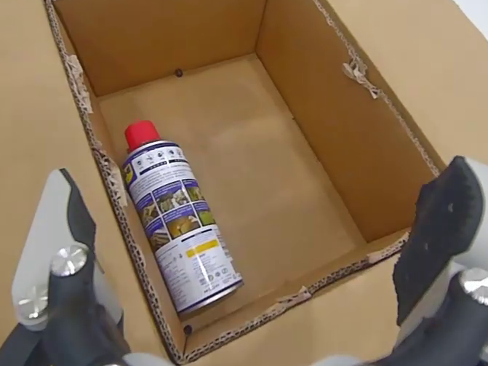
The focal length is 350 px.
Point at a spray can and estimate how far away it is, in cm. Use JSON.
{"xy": [195, 261], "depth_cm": 30.1}
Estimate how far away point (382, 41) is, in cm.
30.9
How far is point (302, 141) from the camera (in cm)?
44.0
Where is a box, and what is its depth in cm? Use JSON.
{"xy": [314, 77], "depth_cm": 38.0}
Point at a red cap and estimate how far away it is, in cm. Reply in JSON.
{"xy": [140, 133], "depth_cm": 35.9}
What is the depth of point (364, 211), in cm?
38.3
